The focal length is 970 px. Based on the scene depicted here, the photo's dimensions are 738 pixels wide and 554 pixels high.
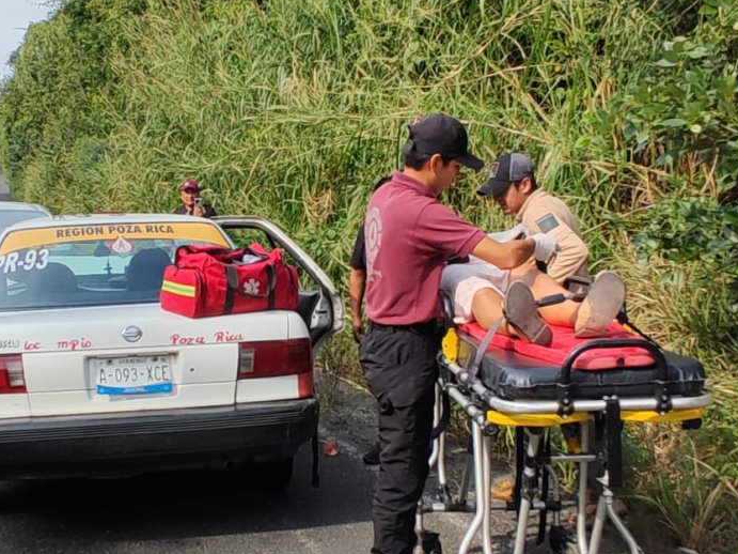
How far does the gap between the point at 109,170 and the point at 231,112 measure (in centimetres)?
464

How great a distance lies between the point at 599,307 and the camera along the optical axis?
360cm

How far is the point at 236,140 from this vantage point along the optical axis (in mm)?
11066

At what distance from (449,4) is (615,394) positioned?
621 centimetres

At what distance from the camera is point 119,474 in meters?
4.65

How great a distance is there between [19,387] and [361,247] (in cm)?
175

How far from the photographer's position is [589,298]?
3635 mm

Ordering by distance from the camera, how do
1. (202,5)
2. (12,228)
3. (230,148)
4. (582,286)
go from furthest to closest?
(202,5)
(230,148)
(12,228)
(582,286)

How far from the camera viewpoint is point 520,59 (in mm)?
8282

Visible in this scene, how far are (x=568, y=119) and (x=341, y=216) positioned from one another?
2840mm

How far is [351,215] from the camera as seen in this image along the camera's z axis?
27.6 feet

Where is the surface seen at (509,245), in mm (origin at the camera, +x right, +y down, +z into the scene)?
(513, -114, 3535)

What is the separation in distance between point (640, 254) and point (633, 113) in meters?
0.72

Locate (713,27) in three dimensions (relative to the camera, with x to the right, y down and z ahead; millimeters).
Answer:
(1828, -1321, 5153)

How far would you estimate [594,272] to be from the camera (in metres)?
6.46

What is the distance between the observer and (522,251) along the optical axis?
352 cm

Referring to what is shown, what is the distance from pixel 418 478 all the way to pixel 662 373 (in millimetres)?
1085

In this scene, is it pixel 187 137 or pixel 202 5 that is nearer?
pixel 187 137

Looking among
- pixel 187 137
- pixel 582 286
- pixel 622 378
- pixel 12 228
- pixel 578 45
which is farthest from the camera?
pixel 187 137

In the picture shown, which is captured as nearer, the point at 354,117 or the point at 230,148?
the point at 354,117

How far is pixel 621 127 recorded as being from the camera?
21.7ft

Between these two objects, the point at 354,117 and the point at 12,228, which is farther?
the point at 354,117

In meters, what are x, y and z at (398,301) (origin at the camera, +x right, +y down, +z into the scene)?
(0.12, 0.10, 3.86)
